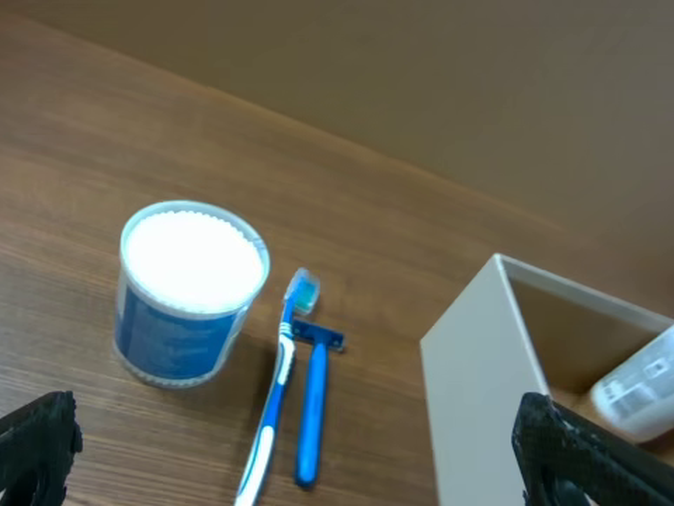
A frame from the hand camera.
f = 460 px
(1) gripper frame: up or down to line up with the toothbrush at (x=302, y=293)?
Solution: down
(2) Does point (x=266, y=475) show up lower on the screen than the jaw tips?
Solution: yes
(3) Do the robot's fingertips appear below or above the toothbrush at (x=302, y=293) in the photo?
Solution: below
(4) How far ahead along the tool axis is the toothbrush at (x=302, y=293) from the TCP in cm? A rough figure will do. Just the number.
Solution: 24
